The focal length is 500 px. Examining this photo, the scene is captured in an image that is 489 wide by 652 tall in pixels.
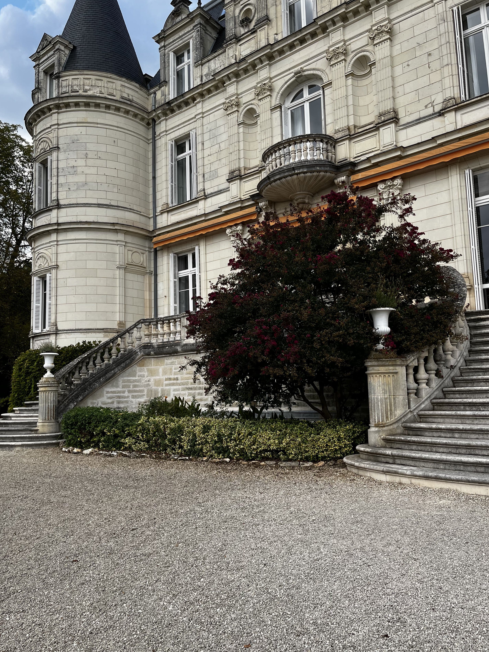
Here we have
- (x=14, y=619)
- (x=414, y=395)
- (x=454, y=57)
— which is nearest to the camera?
(x=14, y=619)

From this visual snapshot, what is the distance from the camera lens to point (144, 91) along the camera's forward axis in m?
18.2

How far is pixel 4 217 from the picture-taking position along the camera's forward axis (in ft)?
74.1

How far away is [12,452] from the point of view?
33.5 ft

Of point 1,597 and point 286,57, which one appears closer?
point 1,597

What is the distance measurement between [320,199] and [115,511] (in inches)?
412

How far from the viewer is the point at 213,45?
57.2 feet

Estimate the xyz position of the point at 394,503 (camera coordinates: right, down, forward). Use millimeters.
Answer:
(1413, 1678, 4725)

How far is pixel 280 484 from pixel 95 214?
518 inches

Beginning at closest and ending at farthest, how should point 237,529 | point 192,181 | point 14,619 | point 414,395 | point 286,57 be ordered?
point 14,619
point 237,529
point 414,395
point 286,57
point 192,181

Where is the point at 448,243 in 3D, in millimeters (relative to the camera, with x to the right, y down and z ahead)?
(4458, -1810, 10879)

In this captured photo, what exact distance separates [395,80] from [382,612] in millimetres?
12394

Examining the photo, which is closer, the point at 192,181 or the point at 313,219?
the point at 313,219

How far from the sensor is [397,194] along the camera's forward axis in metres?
11.8

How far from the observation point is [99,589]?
124 inches

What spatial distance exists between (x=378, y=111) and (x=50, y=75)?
11906mm

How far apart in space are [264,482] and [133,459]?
3.31m

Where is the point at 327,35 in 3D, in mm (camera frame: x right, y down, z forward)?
(2253, -7905, 13551)

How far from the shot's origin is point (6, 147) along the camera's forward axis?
2230 centimetres

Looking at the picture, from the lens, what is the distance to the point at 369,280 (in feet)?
23.6

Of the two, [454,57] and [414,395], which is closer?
[414,395]

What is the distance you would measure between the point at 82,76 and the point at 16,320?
9.35m

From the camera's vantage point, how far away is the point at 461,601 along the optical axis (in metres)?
2.76
